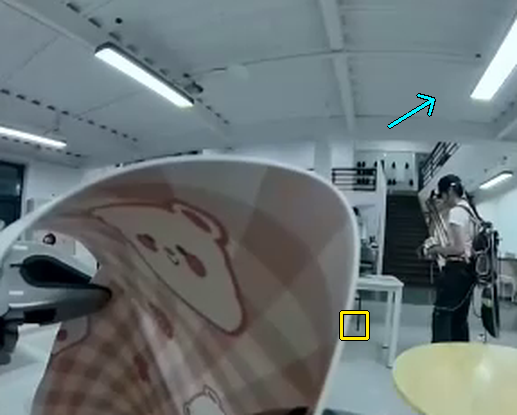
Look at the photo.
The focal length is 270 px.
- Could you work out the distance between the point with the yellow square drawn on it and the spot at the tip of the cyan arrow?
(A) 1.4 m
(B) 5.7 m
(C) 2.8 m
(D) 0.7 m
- C
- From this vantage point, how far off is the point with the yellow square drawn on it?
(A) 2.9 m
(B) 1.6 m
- A
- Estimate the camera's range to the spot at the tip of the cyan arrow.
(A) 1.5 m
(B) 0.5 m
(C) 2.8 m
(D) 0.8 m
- C
